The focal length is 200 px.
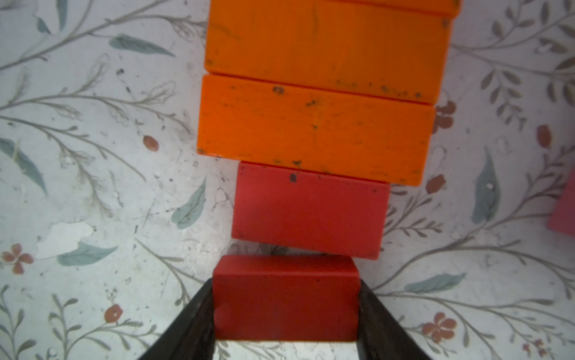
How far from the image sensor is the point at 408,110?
76mm

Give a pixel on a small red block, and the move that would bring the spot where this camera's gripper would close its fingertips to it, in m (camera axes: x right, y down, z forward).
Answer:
[285,299], offset (-0.001, -0.004, -0.013)

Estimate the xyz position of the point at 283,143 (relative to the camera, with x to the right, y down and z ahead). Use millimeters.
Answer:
(-1, -12, 79)

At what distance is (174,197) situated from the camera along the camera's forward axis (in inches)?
3.80

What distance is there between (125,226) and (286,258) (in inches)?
3.16

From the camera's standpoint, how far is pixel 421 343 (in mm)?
100

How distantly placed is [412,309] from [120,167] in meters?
0.155

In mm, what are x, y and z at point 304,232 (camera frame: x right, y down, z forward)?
(8, 21, 81)

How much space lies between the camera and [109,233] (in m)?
0.099

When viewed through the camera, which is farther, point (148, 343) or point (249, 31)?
point (148, 343)

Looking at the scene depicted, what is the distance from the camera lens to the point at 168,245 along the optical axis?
3.89 inches

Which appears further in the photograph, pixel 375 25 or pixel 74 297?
pixel 74 297

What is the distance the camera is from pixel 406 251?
3.76 inches

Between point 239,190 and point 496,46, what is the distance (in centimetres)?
12.2

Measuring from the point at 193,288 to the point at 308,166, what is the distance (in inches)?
3.21

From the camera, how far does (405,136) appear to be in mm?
77

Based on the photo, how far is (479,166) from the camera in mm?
91

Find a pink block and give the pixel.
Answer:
(563,215)

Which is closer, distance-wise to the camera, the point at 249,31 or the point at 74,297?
the point at 249,31

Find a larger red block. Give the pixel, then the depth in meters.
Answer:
[309,212], 0.080 meters
